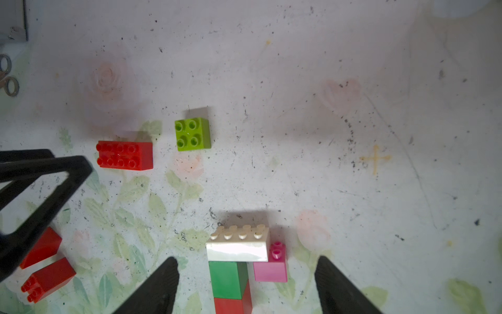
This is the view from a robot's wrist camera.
Prompt: Estimate the straight-line distance from the gripper tips to the red lego brick at 121,155. A rough figure will do. Spell it out.
Response: twenty centimetres

Prompt: Need the vertical delta between the gripper's pointing axis and the lime lego brick at 192,129 in tool coordinates. A rough figure will do. Spell it out.
Response: four centimetres up

Prompt: If the hand keeps moving straight where it points, how far until the fingertips are level with the lime lego brick at 192,129? A rough figure will do. Spell it out.
Response: twelve centimetres

Prompt: How far does the lime lego brick at 192,129 sit to either side of the jaws? A rough figure will do. Spell it out.
Response: six centimetres to the left

